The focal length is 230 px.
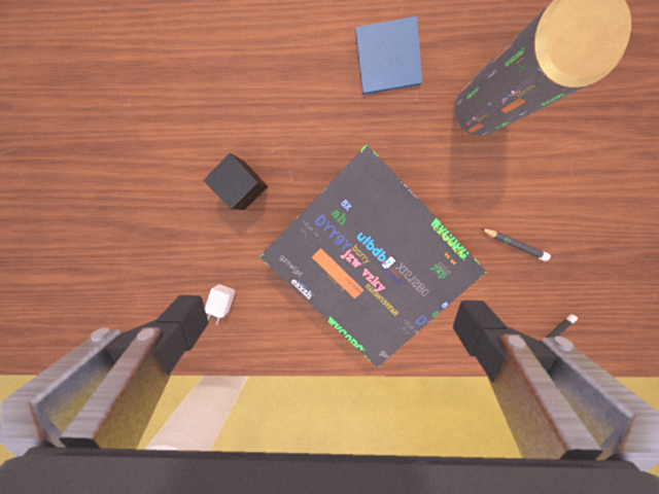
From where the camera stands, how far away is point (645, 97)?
27.9 cm

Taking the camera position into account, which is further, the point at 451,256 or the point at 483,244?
the point at 483,244

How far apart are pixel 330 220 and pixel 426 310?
0.154 m

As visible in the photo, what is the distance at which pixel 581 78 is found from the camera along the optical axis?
0.168 metres

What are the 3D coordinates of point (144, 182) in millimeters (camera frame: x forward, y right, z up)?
(304, -240, 84)

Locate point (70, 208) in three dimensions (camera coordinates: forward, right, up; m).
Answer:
(0.311, -0.344, 0.051)

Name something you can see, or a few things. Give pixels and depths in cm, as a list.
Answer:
- tile (389,56): 27.2 cm
- box (372,258): 26.6 cm
- can (545,63): 16.9 cm
- block (235,182): 26.0 cm
- charger (219,302): 30.3 cm
- pencil (517,244): 29.9 cm

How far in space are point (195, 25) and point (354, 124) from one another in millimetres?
219

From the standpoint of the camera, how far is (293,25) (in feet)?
0.899

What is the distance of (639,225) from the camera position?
0.302 metres

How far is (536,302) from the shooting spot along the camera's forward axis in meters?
0.319

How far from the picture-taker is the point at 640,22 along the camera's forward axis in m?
0.268

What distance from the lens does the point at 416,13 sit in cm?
27.0

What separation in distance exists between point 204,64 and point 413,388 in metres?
1.572

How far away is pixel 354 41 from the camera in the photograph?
27.6 cm

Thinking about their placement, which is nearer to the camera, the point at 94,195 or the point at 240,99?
the point at 240,99

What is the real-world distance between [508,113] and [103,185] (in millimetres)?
475

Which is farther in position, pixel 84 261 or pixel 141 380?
pixel 84 261
